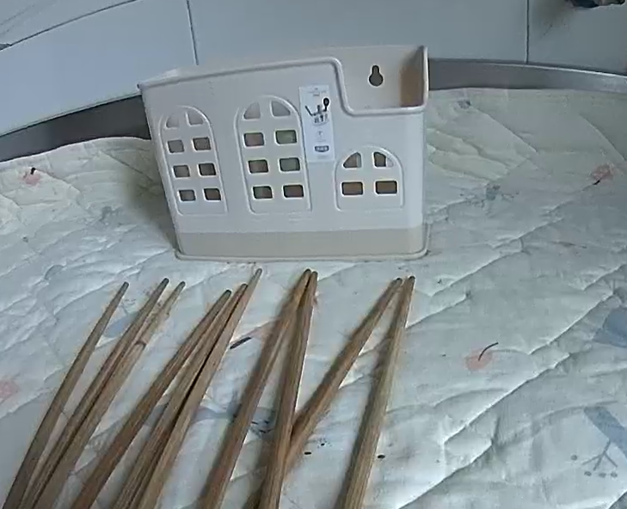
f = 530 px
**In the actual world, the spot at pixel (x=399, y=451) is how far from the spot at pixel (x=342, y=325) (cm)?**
Approx. 10.2 centimetres

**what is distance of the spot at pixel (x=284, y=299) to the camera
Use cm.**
Approx. 33.8 centimetres

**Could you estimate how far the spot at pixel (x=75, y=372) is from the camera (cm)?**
Approx. 29.7 centimetres

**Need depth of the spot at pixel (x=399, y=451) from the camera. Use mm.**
Approx. 213 millimetres

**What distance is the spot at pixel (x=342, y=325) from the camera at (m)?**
Approx. 0.303 metres

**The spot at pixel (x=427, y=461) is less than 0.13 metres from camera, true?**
No

